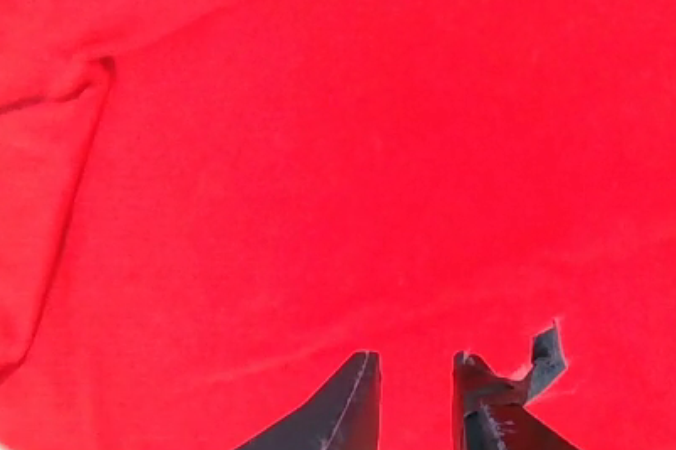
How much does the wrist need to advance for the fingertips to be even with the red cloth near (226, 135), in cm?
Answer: 16.1 centimeters
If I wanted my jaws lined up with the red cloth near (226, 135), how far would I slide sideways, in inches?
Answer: left 3.5 inches
